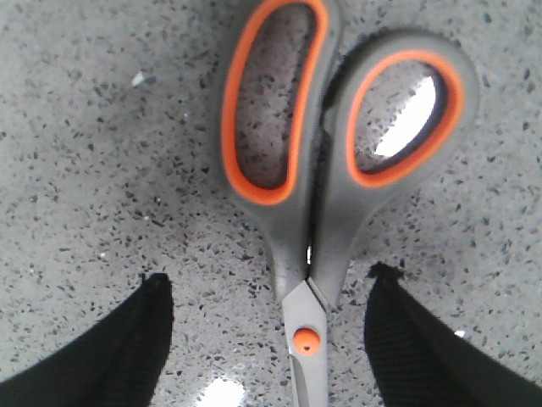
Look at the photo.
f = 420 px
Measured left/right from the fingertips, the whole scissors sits 1.0in right.
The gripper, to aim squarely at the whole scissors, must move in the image up.
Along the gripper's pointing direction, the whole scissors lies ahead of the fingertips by 0.9in.
